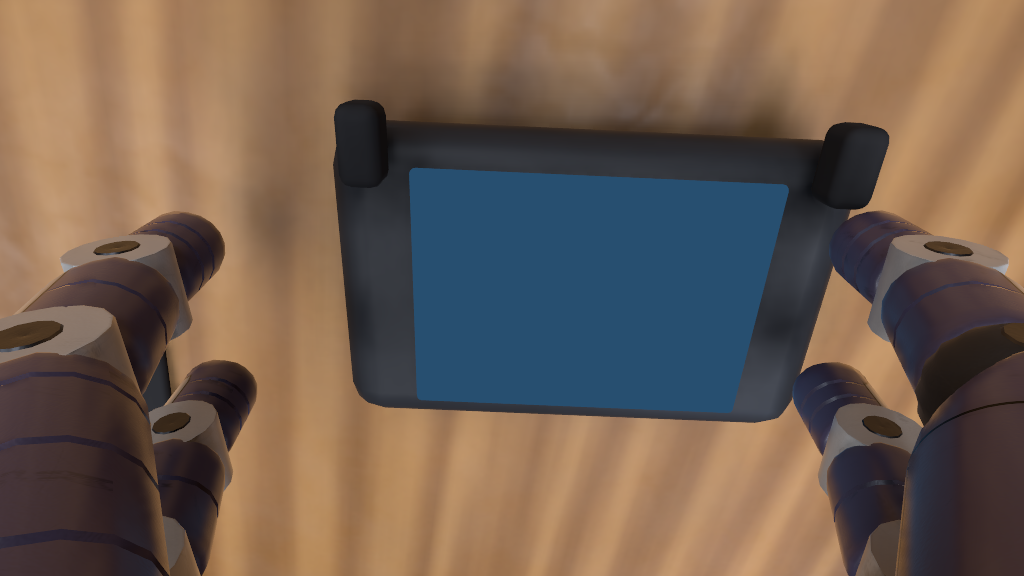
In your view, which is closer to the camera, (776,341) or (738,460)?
(776,341)

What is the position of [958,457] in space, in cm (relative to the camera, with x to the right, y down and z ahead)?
(6.3, 2.4, 7.7)

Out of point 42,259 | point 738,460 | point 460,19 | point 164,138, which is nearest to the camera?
point 460,19

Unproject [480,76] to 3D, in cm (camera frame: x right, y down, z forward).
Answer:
(-1.4, -9.7, 25.1)

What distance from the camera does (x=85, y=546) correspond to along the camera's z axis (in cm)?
6.2

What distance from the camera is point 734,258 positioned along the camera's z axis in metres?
0.227

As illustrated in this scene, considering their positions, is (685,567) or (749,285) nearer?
(749,285)

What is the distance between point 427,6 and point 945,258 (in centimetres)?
21.2

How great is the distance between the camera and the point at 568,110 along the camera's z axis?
0.257 meters

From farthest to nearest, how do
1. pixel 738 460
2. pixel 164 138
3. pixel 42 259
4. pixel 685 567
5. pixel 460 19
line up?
1. pixel 685 567
2. pixel 738 460
3. pixel 42 259
4. pixel 164 138
5. pixel 460 19

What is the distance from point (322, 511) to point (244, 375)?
0.194 m

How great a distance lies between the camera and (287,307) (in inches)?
11.86

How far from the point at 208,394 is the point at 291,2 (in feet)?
0.554

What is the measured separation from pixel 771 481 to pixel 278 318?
1.039 feet

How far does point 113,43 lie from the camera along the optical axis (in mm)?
247

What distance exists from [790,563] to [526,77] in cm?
36.6

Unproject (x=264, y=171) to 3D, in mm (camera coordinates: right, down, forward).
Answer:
(-122, -57, 270)

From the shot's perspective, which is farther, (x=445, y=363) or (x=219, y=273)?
(x=219, y=273)

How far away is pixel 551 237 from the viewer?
0.734 feet

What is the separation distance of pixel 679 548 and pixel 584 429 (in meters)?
0.123

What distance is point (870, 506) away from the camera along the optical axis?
14.5cm

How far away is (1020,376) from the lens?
0.088m

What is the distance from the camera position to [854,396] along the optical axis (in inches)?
7.36
